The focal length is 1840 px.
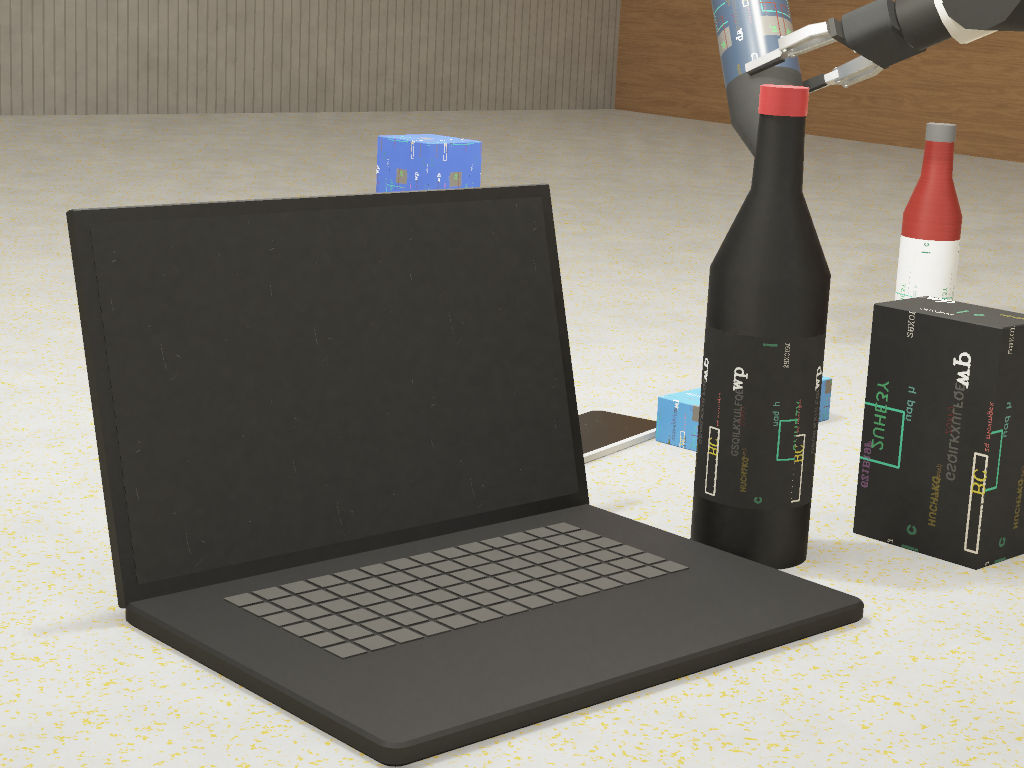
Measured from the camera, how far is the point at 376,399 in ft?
3.74

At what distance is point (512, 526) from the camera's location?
1194 mm

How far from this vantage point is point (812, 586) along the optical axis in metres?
1.10

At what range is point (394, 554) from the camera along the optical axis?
1125 mm

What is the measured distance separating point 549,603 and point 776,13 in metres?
0.96

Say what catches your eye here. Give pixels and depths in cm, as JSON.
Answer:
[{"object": "laptop", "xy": [384, 470], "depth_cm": 114.1}]

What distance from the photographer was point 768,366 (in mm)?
1139

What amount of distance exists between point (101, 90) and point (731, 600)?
3.36 meters

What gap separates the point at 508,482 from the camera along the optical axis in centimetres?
120.7

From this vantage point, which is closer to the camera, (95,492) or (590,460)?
(95,492)

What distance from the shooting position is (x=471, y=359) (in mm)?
1193

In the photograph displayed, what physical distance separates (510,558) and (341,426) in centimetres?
13.1

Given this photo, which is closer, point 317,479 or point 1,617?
point 1,617

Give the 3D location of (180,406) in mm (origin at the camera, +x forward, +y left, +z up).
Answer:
(1048, 188, -13)

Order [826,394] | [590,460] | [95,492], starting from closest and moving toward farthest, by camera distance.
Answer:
[95,492] → [590,460] → [826,394]

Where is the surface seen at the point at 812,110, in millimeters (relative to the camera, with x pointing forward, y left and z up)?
(4577, -746, 679)

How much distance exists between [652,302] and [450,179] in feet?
1.42

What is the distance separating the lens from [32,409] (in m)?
1.48
